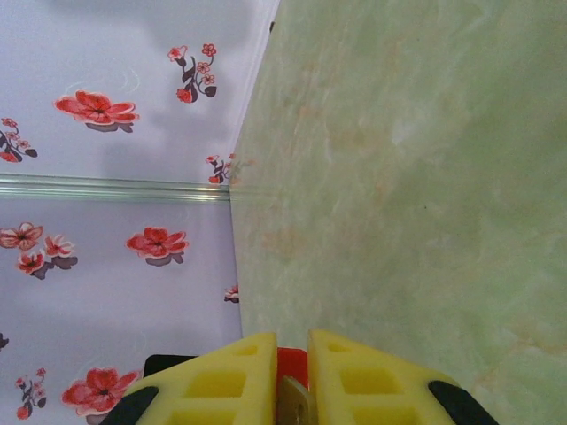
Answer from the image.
Point column 152, row 208 is how far from the camera? 0.739m
Looking at this photo, what's the depth of point column 105, row 102? 0.538m
Figure out the depth difference between point column 127, row 275 and the closer point column 160, row 23 0.216m
Who is nearer to the camera, point column 67, row 194 or point column 166, row 72? Point column 166, row 72
